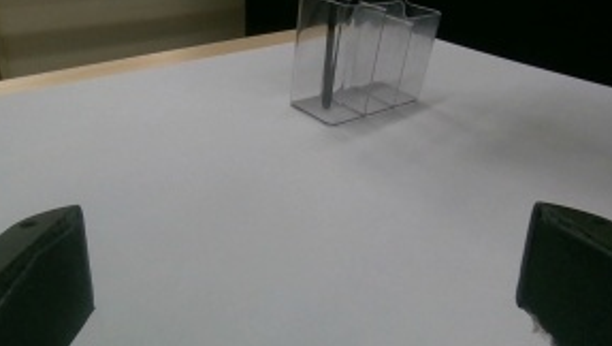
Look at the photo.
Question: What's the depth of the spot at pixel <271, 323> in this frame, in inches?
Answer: Around 8.4 inches.

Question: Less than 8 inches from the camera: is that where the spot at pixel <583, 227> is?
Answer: Yes.

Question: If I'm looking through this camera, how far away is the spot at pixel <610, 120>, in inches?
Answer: Around 19.1 inches.

